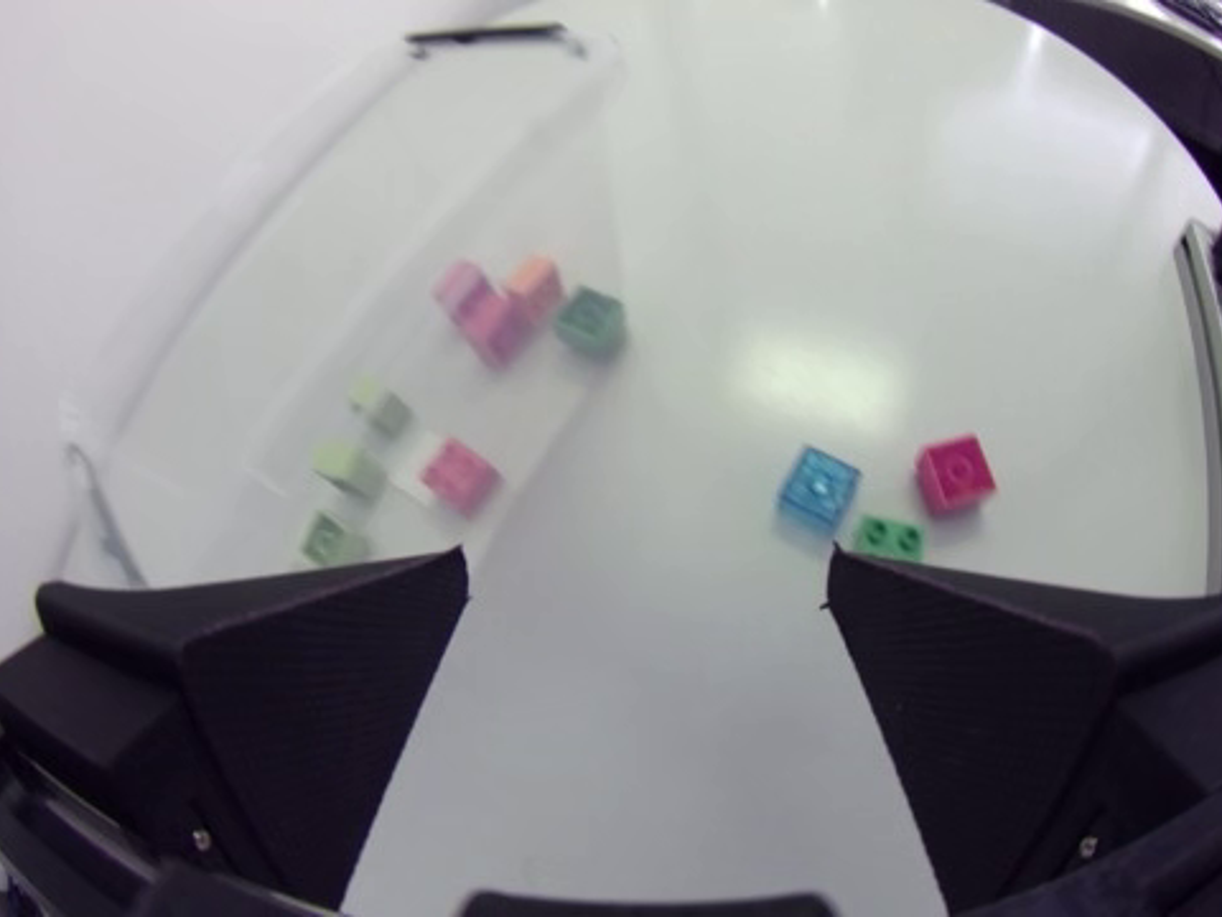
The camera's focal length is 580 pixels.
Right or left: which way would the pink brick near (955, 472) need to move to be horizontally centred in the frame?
left
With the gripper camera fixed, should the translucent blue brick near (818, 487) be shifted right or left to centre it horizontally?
left
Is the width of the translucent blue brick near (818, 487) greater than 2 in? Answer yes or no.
no
